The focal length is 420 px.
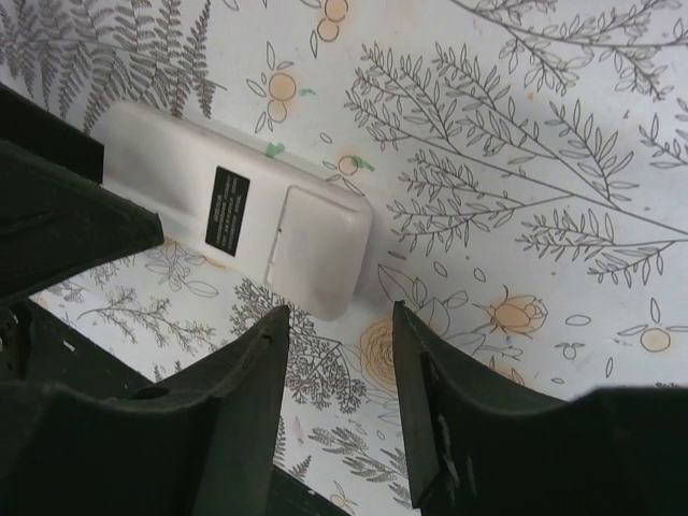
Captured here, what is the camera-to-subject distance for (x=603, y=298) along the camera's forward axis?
15.2 centimetres

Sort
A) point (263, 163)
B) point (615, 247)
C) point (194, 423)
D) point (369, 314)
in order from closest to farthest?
point (194, 423) < point (615, 247) < point (263, 163) < point (369, 314)

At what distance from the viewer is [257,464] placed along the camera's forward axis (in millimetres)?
94

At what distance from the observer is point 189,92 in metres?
0.193

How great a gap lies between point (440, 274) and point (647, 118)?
8.6 centimetres

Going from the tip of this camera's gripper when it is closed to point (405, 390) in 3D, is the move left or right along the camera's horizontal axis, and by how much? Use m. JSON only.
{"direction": "right", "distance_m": 0.018}

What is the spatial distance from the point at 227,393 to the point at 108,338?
237 millimetres

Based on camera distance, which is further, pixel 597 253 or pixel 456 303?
pixel 456 303

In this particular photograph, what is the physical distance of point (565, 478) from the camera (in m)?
0.040

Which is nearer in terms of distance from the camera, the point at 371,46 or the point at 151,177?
the point at 371,46

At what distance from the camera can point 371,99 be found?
0.535 feet

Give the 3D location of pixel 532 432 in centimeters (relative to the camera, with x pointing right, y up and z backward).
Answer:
(2.0, -1.8, -4.4)

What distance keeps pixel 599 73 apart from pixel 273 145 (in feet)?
0.407

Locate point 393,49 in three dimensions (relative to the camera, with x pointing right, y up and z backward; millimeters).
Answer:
(18, 78, -154)

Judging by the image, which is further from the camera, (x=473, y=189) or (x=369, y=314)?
(x=369, y=314)

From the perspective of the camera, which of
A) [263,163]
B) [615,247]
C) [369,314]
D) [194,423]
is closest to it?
[194,423]

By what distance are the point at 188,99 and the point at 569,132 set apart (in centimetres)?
16.0

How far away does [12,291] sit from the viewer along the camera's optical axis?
13.6 centimetres

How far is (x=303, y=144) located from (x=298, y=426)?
14.8 centimetres

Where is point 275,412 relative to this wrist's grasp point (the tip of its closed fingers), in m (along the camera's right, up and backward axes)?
(-0.018, -0.023, 0.031)

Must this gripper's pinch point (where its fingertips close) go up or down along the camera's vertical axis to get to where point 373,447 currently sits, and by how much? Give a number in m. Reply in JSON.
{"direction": "down", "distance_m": 0.075}

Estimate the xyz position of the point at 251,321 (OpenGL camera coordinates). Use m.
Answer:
(-0.049, -0.031, -0.220)

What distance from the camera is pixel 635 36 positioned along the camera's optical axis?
12.7 cm

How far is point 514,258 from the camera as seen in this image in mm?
160

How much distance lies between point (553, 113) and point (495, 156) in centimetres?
2.3

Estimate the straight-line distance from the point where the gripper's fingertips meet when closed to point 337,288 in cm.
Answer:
2.7

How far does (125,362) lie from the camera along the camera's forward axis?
27.1 cm
